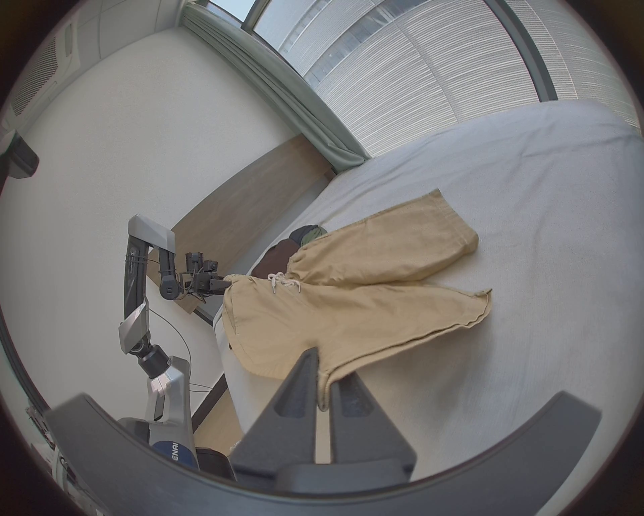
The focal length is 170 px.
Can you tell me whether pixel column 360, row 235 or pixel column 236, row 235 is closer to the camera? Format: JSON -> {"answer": "pixel column 360, row 235"}
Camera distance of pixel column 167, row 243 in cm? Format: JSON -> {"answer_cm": 39}
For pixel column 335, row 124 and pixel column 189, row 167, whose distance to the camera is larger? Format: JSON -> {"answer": "pixel column 335, row 124"}
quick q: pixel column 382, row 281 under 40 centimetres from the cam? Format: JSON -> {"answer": true}
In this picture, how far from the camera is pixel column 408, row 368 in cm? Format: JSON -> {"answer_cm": 17}
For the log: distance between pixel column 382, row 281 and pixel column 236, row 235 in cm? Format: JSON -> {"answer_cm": 94}
